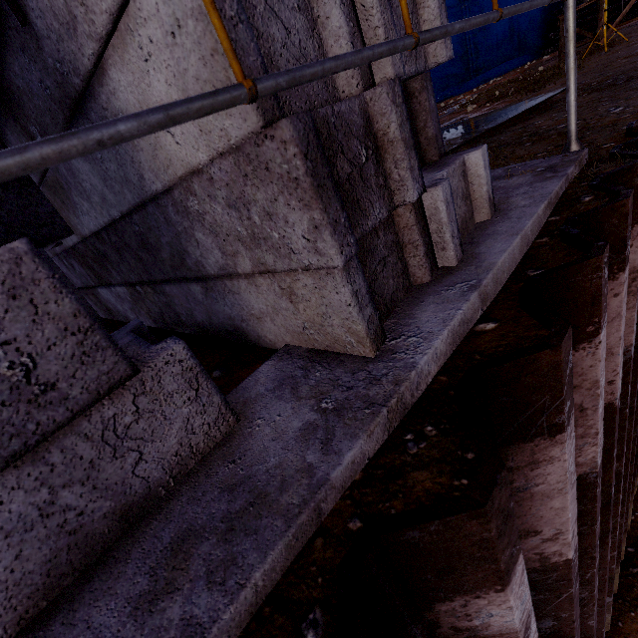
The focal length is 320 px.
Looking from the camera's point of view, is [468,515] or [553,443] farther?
[553,443]

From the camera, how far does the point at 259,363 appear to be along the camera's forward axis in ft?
4.58

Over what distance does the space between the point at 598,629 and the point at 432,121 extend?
17.8 ft

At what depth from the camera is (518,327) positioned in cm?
105

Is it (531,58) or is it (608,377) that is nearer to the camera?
(608,377)

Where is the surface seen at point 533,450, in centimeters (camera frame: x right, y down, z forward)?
(70, 43, 104)

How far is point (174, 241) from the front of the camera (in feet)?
4.63

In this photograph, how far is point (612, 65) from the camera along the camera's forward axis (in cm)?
461

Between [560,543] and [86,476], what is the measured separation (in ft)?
5.77

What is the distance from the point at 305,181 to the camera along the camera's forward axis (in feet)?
2.55

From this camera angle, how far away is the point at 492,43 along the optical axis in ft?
49.0

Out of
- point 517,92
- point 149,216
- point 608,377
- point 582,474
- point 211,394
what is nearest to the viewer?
point 211,394

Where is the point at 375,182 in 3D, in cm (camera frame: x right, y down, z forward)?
(19, -46, 107)

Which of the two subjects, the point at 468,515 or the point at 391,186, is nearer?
the point at 468,515

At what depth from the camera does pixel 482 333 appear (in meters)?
1.09

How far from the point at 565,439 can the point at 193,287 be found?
5.29 feet

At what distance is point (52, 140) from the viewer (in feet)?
1.47

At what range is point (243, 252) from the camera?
113cm

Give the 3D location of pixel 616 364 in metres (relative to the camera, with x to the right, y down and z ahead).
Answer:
(1.64, 0.25, 1.76)

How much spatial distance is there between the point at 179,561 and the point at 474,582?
68cm

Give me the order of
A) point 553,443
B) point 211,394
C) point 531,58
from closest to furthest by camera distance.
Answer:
point 211,394
point 553,443
point 531,58

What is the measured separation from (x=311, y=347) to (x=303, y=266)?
1.26 ft

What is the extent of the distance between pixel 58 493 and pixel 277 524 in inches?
20.6
